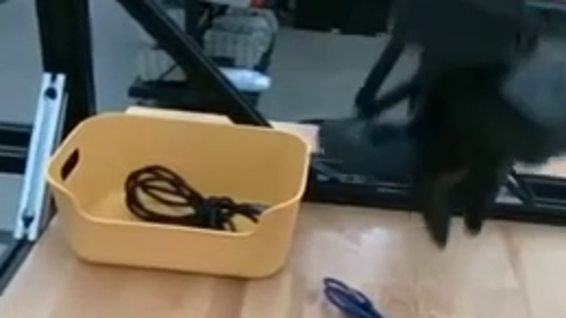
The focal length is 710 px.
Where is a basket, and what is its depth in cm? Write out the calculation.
Pixel: (242, 162)
Endpoints: (49, 182), (298, 207)
Apparent size = sqrt((298 - 49)**2 + (207 - 182)**2) = 250 px
Real size ~ 19.8 cm
Depth = focal length * real size / apparent size = 710 * 19.8 / 250 = 56.2 cm
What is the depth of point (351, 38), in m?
3.582
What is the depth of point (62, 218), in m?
0.549
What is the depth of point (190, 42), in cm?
61.7
